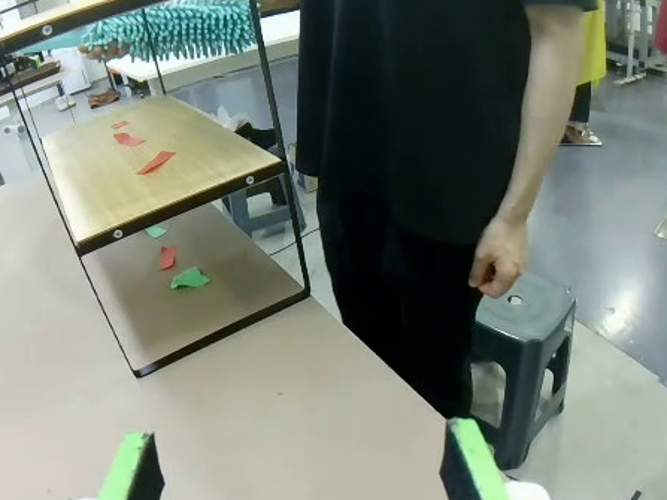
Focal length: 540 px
Depth to the spot at [93, 75], please. A rough figure will do.
From the lens, the spot at [93, 75] is about 5.4 metres away.

Quick one: the spot at [164, 491] or the spot at [557, 254], which is farther out from the camera?
Checking the spot at [557, 254] against the spot at [164, 491], the farther from the camera turns out to be the spot at [557, 254].

Find the distance between the spot at [232, 185] and the spot at [549, 196]. A rough figure will do.
The distance from the spot at [232, 185] to the spot at [549, 196] is 2.2 metres.

does the spot at [549, 196] exceed 1.2 metres in distance from the camera
yes

So how far is the spot at [164, 491] from the spot at [93, 75]? A rough figure will do.
The segment joining the spot at [164, 491] and the spot at [93, 75] has a length of 6.1 metres.

